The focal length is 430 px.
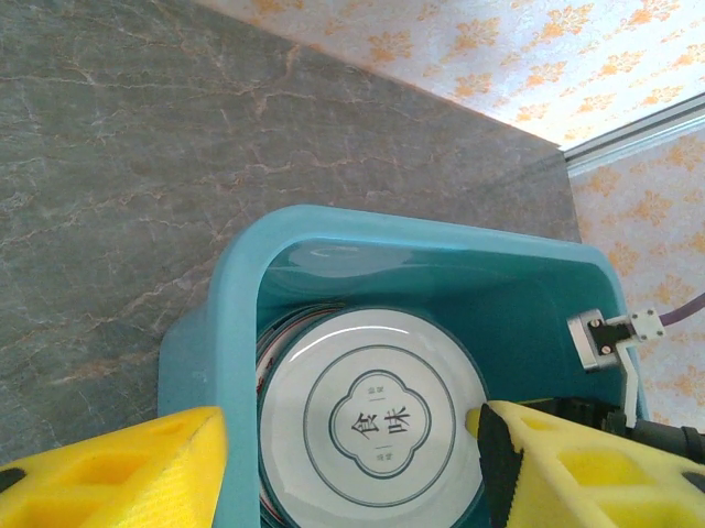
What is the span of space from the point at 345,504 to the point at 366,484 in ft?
0.062

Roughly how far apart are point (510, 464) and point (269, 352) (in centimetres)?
24.5

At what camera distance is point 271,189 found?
1.263ft

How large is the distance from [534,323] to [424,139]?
10.40 inches

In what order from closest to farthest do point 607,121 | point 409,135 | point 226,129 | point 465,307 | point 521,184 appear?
1. point 226,129
2. point 465,307
3. point 409,135
4. point 521,184
5. point 607,121

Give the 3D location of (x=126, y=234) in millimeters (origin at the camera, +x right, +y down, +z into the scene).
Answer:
(-156, -21, 305)

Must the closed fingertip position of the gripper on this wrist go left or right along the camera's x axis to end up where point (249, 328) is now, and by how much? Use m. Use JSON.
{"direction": "left", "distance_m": 0.036}

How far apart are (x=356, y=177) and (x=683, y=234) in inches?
22.13

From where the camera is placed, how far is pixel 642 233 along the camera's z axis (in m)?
0.715

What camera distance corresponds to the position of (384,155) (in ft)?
1.584

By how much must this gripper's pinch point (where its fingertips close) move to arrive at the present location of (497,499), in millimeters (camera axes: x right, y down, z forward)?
(28, 11, -10)

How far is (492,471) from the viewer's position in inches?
3.37

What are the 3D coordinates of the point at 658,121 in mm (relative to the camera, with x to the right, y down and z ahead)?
(494, -228, 681)

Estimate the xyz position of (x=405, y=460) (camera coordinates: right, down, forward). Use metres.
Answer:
(0.043, 0.142, 0.314)

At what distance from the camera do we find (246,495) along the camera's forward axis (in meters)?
0.140

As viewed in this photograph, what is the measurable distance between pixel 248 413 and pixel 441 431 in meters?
0.224

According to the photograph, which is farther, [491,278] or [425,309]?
[425,309]

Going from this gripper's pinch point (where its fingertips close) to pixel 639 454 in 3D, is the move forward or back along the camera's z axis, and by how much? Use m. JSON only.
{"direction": "back", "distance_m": 0.027}

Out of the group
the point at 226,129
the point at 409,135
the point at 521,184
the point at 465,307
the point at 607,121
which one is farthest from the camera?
the point at 607,121

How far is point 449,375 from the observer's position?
34.3cm

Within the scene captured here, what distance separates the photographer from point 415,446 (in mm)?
320

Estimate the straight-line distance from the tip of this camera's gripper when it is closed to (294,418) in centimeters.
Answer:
22.0

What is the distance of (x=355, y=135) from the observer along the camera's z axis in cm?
46.2

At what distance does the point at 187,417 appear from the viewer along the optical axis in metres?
0.084

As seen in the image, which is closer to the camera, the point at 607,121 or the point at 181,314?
the point at 181,314

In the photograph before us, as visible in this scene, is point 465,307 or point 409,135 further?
point 409,135

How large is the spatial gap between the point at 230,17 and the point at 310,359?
319 millimetres
